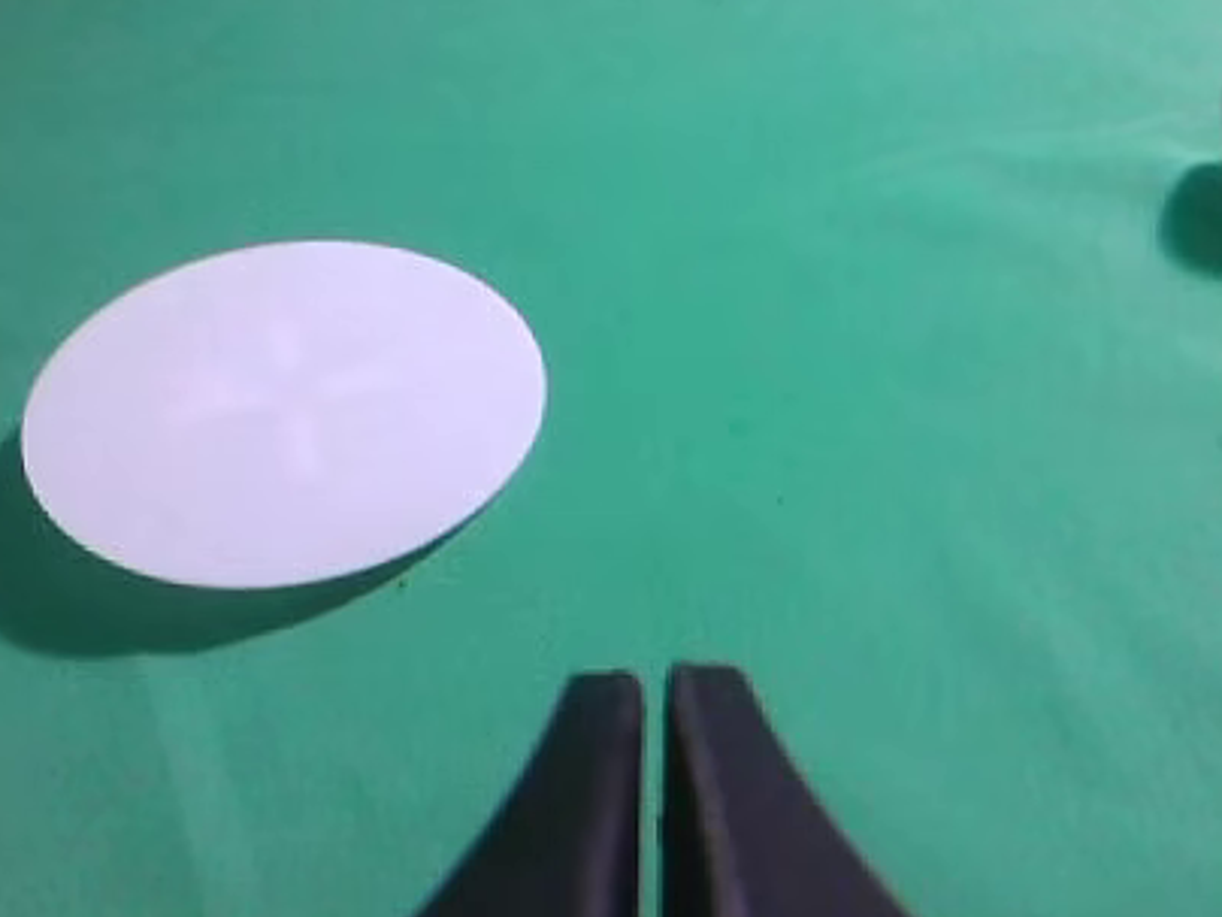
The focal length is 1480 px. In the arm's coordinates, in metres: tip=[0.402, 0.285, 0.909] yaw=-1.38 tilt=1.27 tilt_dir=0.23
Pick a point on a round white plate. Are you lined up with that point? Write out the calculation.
Round white plate: pixel (285, 413)
Where the gripper would land, going straight down: below the picture
Error right in the picture ≈ -0.101 m
Error up in the picture ≈ 0.194 m
Picture right, in the arm's axes = (cos(yaw), sin(yaw)) = (cos(-1.38), sin(-1.38)) = (0.190, -0.982)
Picture up, in the arm's axes = (-sin(yaw), cos(yaw)) = (0.982, 0.190)
Move = error right × picture right + error up × picture up = -0.101 × (0.190, -0.982) + 0.194 × (0.982, 0.190) = (0.171, 0.136) m
Goal = tip + move = (0.402, 0.285) + (0.171, 0.136) = (0.573, 0.421) m
Distance to move = √(0.171² + 0.136²) = 0.218 m
Lined up (within 0.02 m)? 0.218 ≥ 0.02, so no
